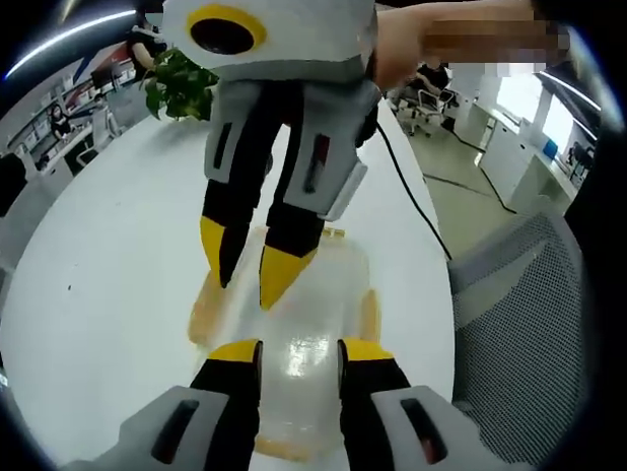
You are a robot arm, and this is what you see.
From the camera, how far is the surface at x=371, y=153? Round it.
=> About 43 centimetres from the camera.
What's the 3D distance the surface at x=406, y=173 to the surface at x=344, y=207? Round it.
=> 36 centimetres
Is the surface at x=392, y=115 nearer the camera than the surface at x=406, y=173, or is it the reverse?
=> The closer one is the surface at x=406, y=173.
Can you tell if the surface at x=344, y=207 is closer to the camera than the surface at x=303, y=410?
=> yes
What's the depth of the surface at x=433, y=371 in this frame? Round it.
=> I'd estimate 17 centimetres.
From this vantage point, how far off is the surface at x=198, y=212? Round it.
=> The depth is 30 centimetres.
How far is it from the surface at x=371, y=153 over to the surface at x=433, y=371? Round it.
=> About 42 centimetres apart.
